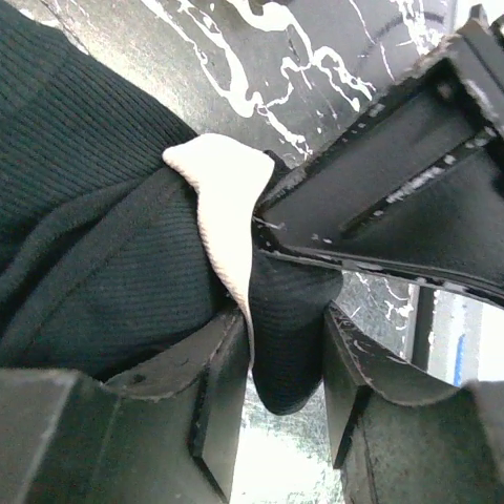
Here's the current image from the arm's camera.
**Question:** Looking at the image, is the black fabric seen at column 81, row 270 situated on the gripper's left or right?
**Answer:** left

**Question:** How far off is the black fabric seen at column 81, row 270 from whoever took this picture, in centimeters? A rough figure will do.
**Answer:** roughly 10 centimetres

